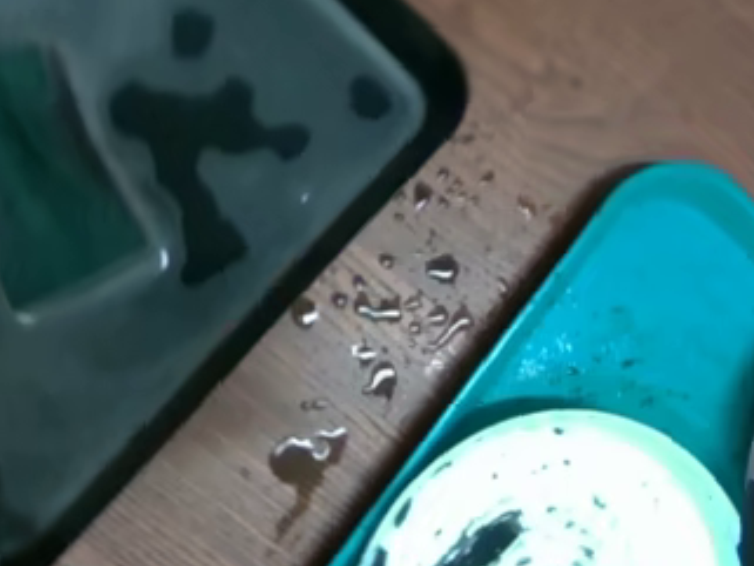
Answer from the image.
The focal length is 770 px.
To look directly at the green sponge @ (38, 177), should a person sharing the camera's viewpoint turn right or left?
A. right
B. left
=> B
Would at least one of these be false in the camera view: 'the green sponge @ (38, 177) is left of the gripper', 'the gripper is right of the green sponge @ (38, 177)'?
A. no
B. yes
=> A
